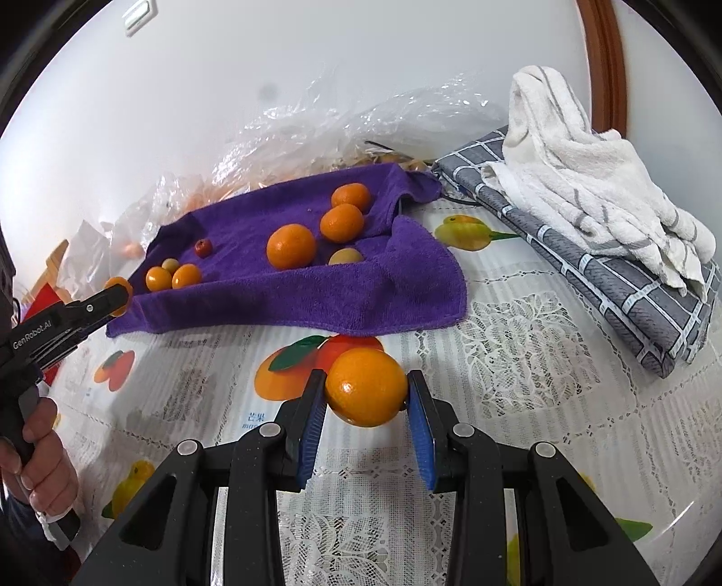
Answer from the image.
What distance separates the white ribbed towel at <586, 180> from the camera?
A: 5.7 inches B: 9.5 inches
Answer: A
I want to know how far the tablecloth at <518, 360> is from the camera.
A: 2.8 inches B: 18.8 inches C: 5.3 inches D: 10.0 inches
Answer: C
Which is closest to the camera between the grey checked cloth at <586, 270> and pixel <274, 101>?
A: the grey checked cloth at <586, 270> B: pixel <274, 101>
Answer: A
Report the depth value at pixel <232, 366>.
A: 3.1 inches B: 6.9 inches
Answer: B
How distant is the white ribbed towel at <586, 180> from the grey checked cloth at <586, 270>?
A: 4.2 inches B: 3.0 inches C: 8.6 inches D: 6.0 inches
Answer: B
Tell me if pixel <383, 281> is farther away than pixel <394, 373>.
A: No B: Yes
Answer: B
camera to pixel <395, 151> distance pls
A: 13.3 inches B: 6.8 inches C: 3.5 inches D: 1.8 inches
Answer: A
